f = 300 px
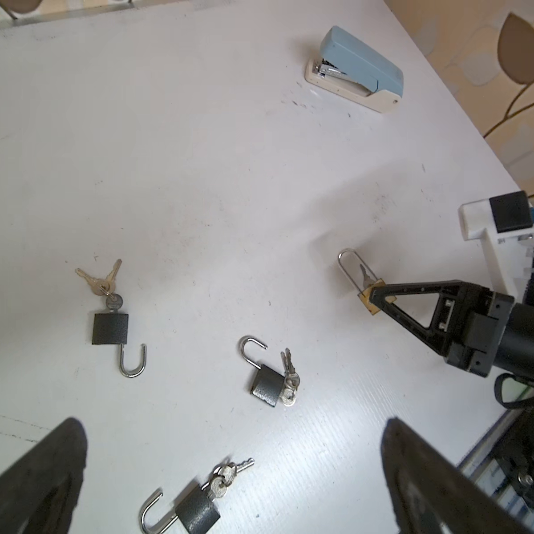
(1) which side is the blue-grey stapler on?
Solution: right
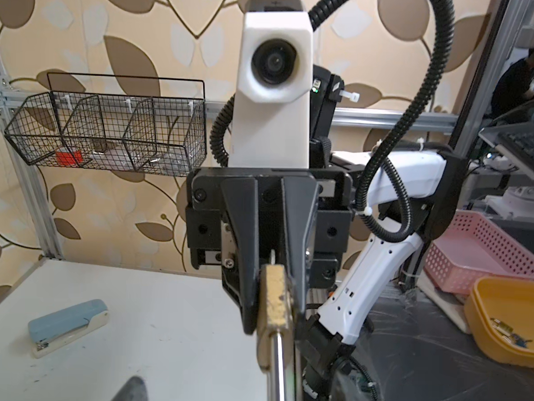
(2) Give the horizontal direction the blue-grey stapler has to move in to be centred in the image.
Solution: right
